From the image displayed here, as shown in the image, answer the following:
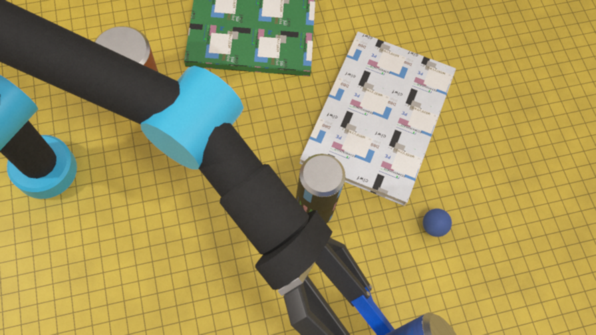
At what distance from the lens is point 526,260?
31.10 inches

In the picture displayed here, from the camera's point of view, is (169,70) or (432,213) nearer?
(432,213)

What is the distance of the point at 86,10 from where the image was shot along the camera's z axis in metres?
0.900

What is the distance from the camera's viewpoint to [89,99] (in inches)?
19.34

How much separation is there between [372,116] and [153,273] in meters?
0.367

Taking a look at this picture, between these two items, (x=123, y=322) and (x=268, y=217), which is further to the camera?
(x=123, y=322)

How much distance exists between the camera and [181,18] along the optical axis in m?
0.904

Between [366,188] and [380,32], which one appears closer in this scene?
[366,188]

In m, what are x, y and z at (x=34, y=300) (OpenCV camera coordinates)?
(-0.328, 0.165, 0.737)

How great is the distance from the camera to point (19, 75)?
0.853 metres

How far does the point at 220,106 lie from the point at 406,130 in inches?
15.68

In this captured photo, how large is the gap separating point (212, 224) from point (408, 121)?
310 millimetres

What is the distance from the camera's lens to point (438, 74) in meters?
0.873

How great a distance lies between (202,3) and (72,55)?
0.455 meters

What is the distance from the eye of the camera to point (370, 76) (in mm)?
865

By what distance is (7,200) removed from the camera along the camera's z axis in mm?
783

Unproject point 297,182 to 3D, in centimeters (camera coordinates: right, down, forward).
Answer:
(-0.1, 2.1, 81.4)
